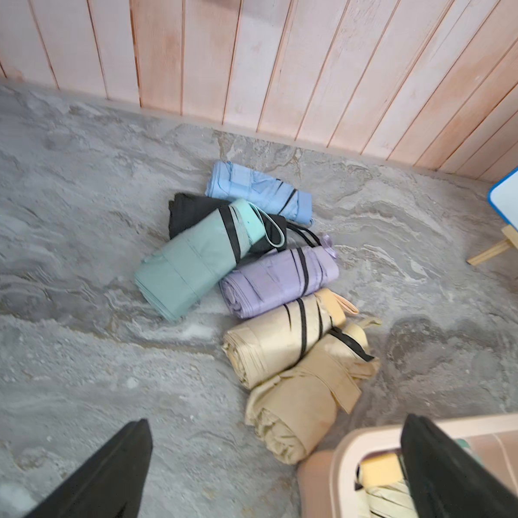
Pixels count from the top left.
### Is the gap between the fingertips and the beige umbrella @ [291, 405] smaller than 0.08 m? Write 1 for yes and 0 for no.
0

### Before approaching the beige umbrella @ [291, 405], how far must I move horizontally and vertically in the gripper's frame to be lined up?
right: 0.014 m / down: 0.152 m

